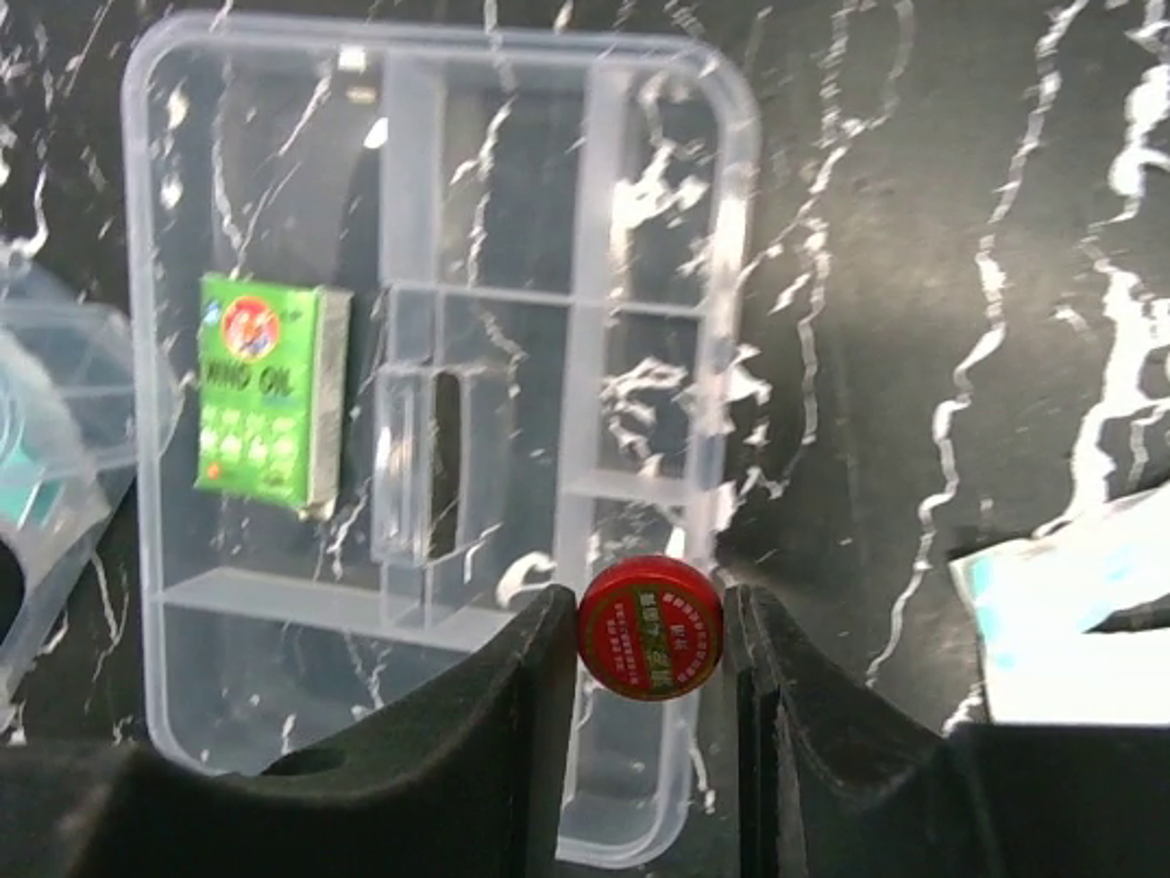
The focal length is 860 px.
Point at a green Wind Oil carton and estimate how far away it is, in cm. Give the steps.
Location: (273, 343)
Endpoints: (262, 499), (276, 284)
Size in pixels = √((276 - 262)² + (499 - 284)²) = 215 px
Actual size ≈ 5.6 cm
Distance from the camera = focal length × actual size / size in pixels = 860 × 5.6 / 215 = 22.4 cm
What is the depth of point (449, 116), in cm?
22.1
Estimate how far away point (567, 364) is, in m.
0.229
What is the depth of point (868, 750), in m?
0.076
